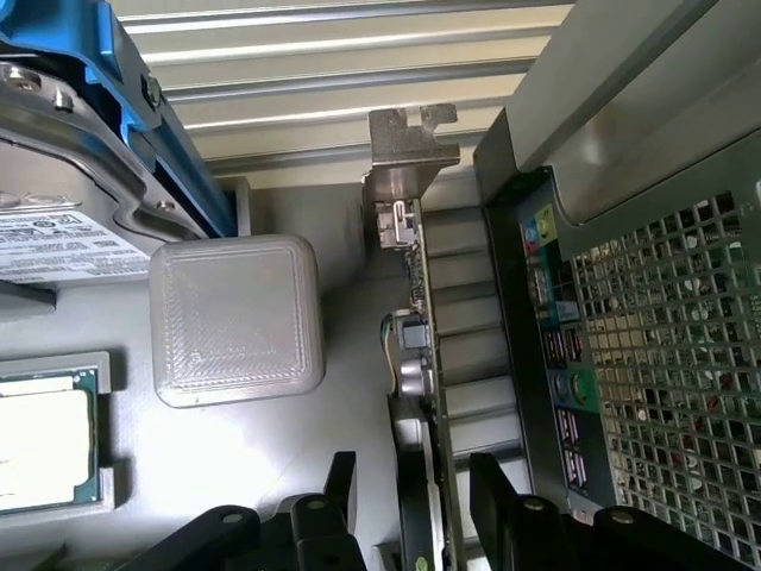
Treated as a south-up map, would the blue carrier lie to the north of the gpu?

No

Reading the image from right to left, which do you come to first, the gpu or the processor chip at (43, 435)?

The gpu

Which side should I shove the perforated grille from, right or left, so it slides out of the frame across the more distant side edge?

Right

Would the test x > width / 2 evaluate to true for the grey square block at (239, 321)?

No

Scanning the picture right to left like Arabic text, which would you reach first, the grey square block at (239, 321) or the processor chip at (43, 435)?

The grey square block

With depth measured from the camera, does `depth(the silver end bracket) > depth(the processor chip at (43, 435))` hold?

No

